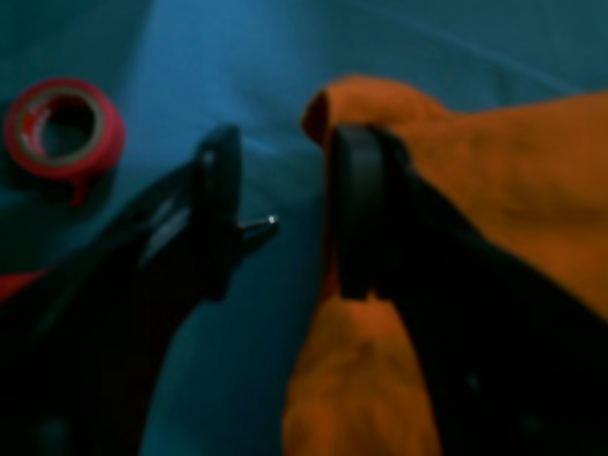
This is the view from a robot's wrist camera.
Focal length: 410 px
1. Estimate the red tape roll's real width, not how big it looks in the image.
About 0.053 m.
